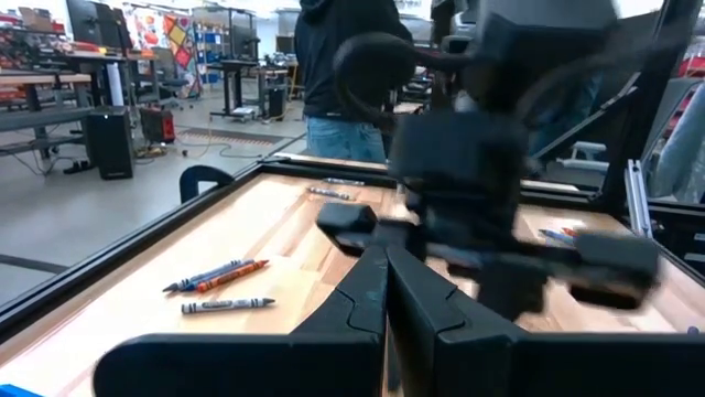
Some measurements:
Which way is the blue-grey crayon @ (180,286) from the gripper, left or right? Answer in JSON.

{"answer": "left"}

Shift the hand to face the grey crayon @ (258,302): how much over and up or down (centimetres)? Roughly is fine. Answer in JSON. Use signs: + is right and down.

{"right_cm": -11, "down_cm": 17}

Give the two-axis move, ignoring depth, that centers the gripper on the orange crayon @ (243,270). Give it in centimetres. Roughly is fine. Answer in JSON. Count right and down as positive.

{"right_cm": -14, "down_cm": 17}

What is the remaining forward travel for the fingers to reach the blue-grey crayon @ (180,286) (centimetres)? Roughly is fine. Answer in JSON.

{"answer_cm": 24}

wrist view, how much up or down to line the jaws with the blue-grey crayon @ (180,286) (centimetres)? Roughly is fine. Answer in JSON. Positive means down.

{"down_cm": 16}

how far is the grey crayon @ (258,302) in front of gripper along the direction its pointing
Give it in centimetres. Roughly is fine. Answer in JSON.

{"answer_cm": 22}

